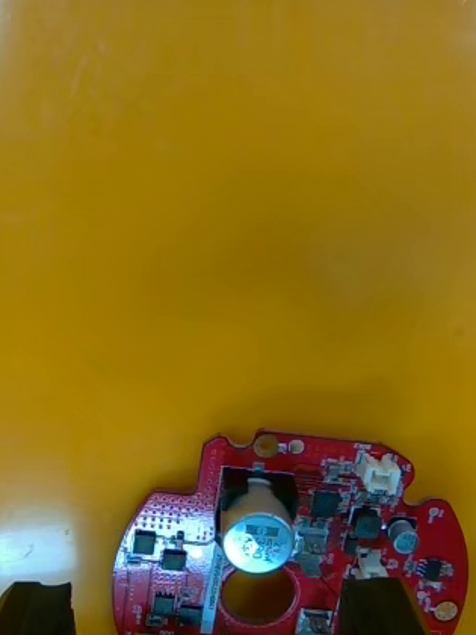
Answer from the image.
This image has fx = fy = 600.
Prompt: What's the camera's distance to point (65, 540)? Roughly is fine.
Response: Estimated at 14 centimetres.

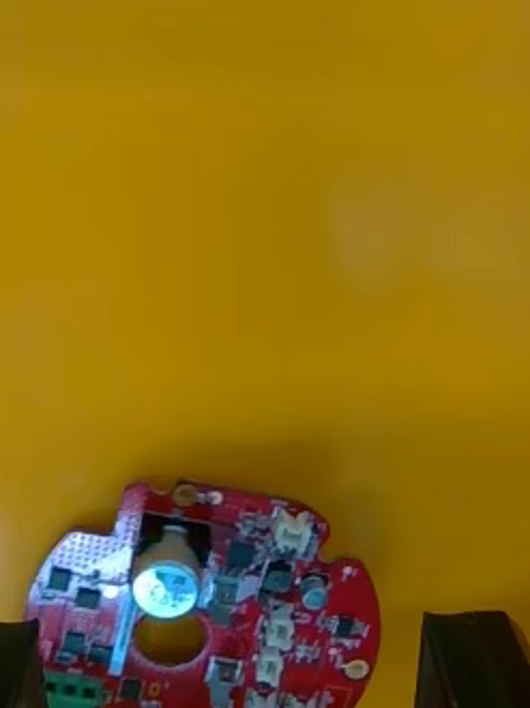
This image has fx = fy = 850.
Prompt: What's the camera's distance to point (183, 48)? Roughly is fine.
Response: Estimated at 17 centimetres.

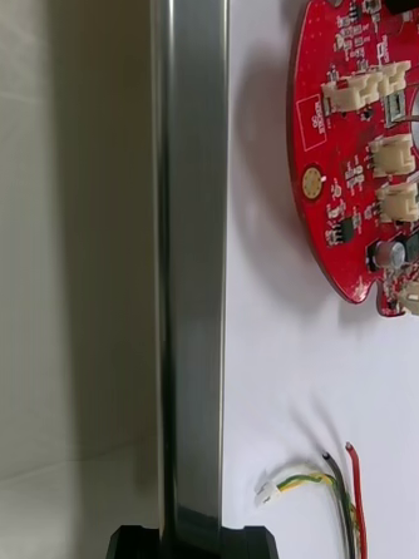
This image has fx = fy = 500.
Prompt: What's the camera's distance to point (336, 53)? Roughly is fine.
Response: Estimated at 14 centimetres.

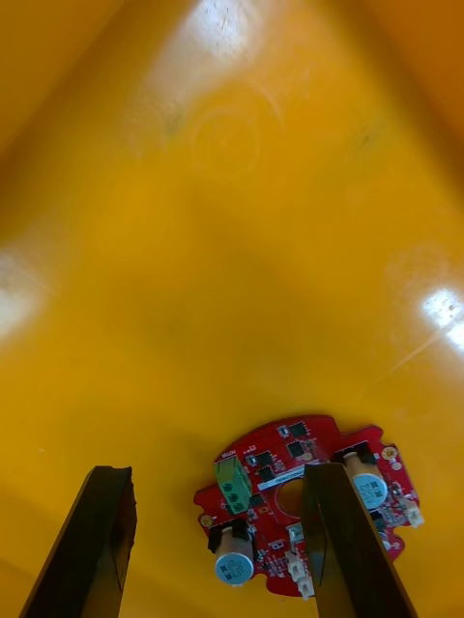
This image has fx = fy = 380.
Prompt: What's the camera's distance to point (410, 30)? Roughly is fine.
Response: Estimated at 11 centimetres.

